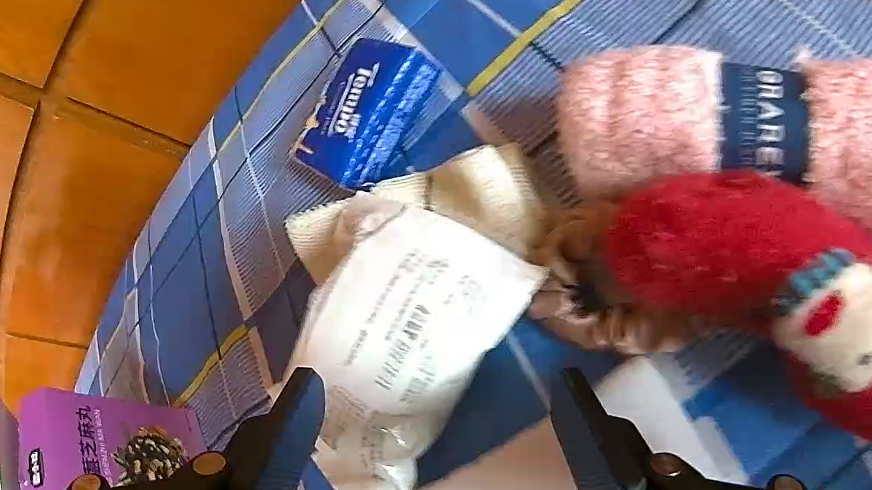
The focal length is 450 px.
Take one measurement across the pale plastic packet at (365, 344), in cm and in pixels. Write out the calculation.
True span ≈ 5.8 cm
Opposite edges: (308, 310), (458, 399)
Apparent span = sqrt((458 - 308)^2 + (399 - 310)^2) = 174 px
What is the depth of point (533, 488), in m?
0.12
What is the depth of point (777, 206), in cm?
7.6
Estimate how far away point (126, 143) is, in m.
0.35
